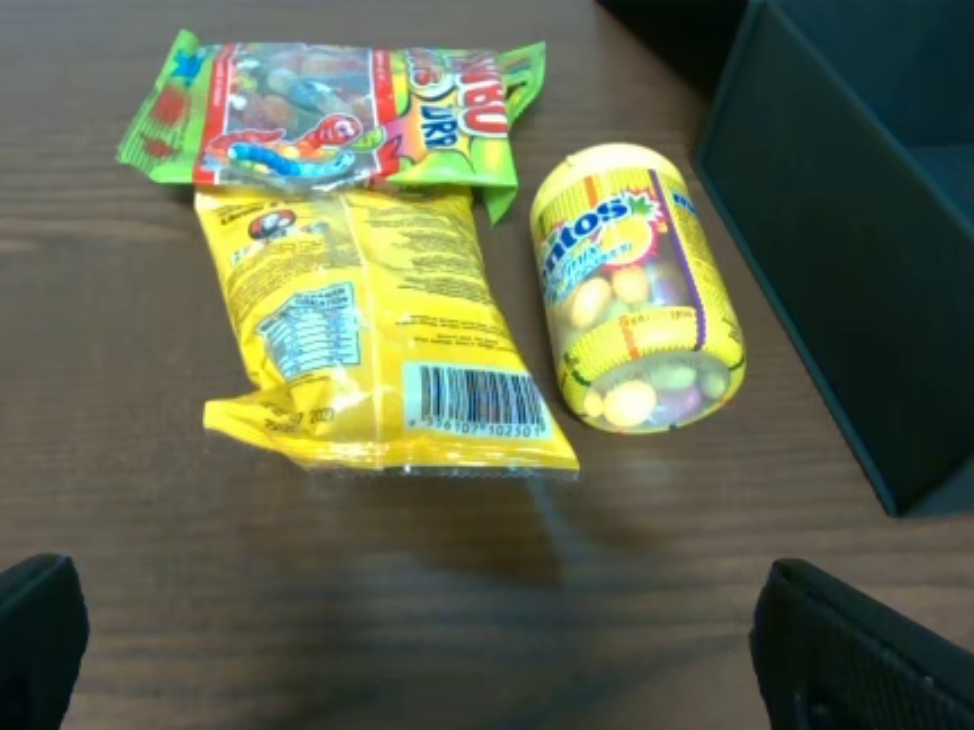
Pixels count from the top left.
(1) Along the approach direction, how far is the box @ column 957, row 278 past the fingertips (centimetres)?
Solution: Still 11.5 cm.
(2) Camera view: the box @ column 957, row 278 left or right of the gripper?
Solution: That's right.
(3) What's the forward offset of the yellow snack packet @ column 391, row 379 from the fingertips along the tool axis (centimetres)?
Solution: That'd be 10.4 cm.
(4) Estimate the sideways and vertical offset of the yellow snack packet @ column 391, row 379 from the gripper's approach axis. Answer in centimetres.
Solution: Move the gripper 0.5 cm left and 2.6 cm down.
